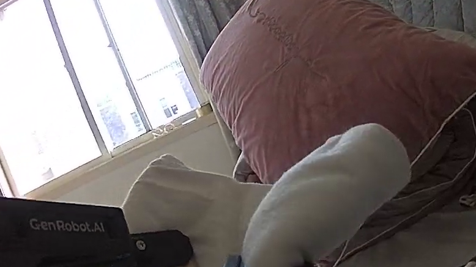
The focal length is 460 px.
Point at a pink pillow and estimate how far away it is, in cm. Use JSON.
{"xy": [310, 61], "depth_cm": 75.8}
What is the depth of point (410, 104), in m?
0.64
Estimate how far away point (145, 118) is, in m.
2.67
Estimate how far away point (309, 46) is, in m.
0.78
